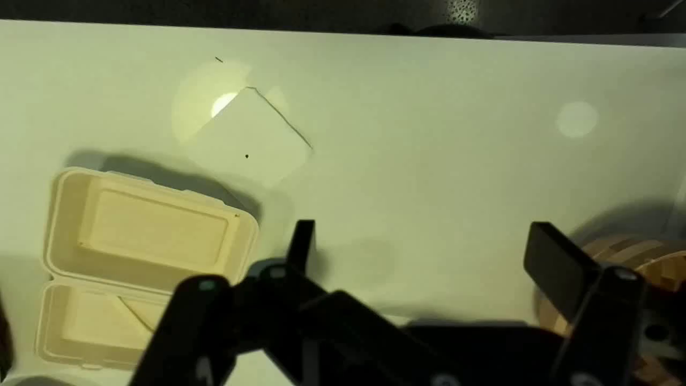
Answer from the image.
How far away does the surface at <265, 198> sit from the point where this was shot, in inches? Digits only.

21.7

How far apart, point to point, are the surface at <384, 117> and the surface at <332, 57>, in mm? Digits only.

106

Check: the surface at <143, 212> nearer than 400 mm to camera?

Nope.

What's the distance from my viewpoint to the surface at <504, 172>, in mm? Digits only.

605

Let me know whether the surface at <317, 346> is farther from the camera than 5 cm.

Yep.

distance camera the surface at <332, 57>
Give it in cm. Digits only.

49.6

